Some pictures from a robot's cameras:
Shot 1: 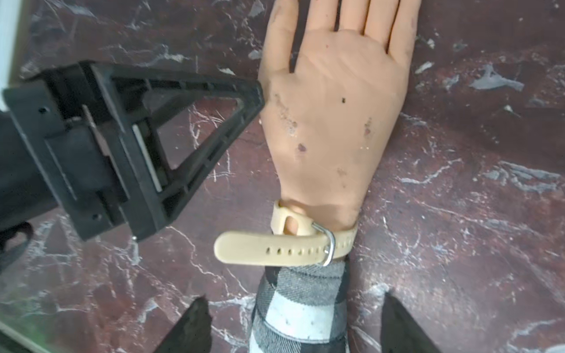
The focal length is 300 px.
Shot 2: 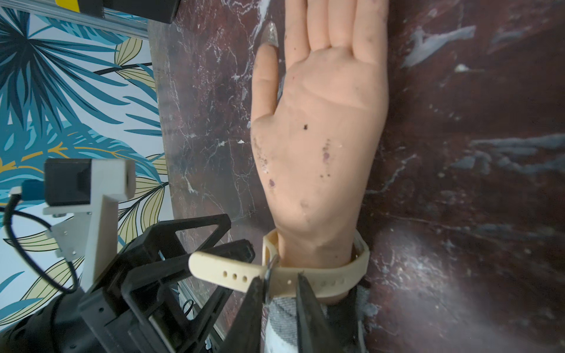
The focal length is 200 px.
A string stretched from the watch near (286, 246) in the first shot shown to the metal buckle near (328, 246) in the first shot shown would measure 1.1 in.
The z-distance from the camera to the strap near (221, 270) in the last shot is 3.9 in.
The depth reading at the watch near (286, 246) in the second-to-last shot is 5.9 in.
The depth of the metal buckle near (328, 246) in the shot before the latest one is 6.4 in.
